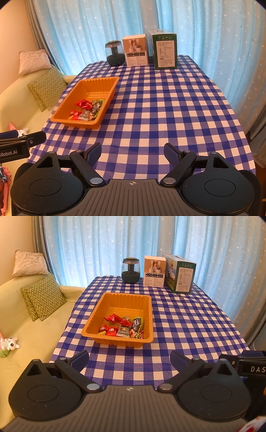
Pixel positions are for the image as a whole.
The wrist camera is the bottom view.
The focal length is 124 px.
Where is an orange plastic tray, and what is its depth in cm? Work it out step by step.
Pixel: (93, 326)
Edges: (89, 316), (153, 322)
Size in pixels = sqrt((153 - 89)^2 + (322 - 316)^2) = 64 px
Physical size ≈ 21.7 cm
Depth = focal length * physical size / size in pixels = 124 * 21.7 / 64 = 42.0 cm
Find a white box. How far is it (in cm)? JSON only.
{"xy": [154, 271], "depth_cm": 71.0}
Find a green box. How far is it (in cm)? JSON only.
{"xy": [180, 273], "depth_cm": 62.5}
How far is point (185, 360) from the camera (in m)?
0.100
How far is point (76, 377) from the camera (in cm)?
6.6
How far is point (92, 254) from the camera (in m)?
1.022
